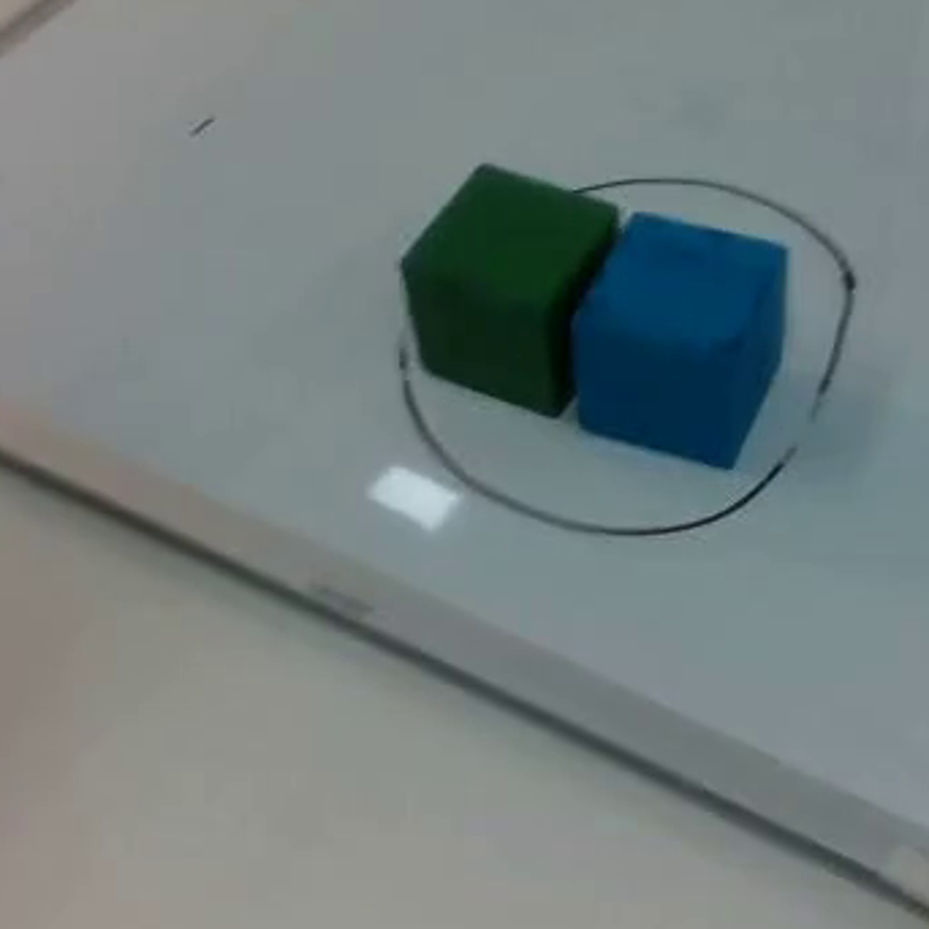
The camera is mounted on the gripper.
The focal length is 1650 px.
[request] If you cut the photo in half but wanted to keep the blue cube at (683,319), which half would you keep, left or right?
[reply] Right.
[request] Suppose the frame were flipped horizontally; would the blue cube at (683,319) then be rightward of the green cube at (501,270)?
[reply] No.
